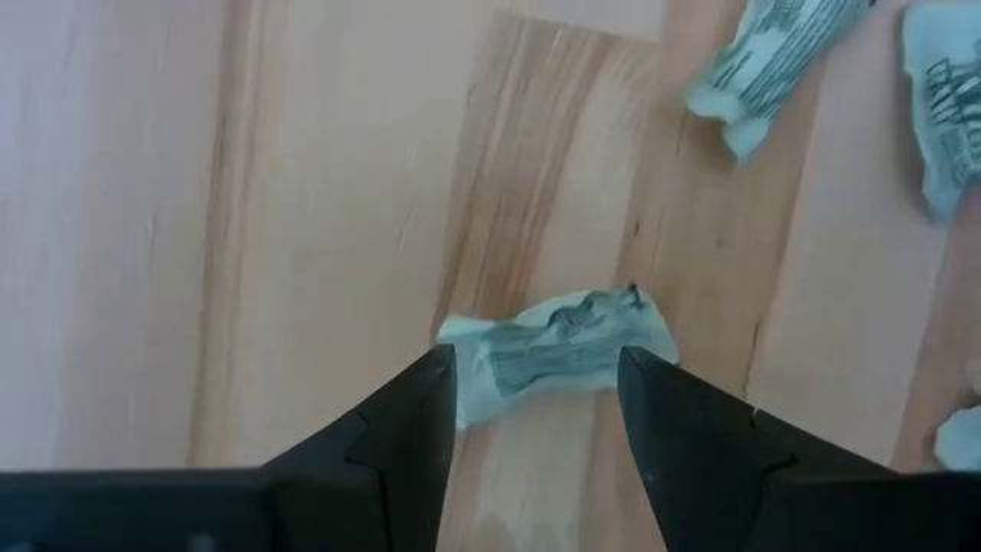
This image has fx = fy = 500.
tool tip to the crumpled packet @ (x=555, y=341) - 0.9 cm
